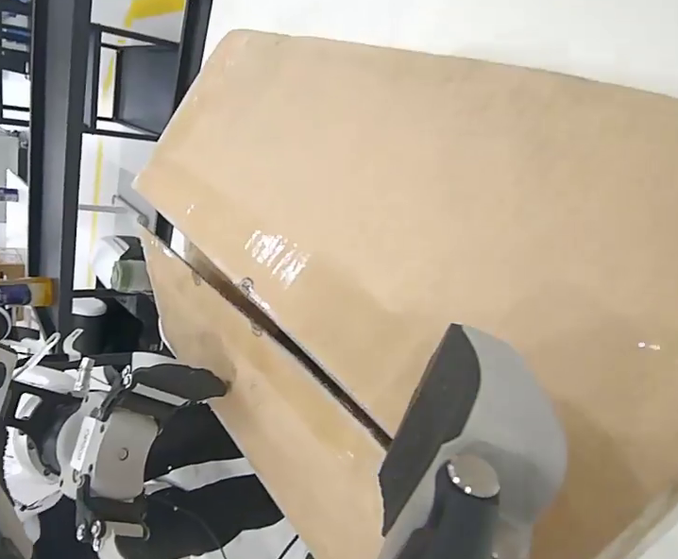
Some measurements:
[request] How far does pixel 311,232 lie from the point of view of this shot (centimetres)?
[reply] Approx. 21.1 cm
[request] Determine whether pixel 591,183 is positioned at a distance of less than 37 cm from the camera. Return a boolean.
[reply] True
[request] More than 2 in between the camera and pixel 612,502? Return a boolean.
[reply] True
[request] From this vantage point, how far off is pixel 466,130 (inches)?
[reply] Approx. 7.2 in
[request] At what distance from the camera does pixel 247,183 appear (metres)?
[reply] Approx. 0.231 m
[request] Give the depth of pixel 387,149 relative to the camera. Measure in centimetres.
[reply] Approx. 20.2 cm
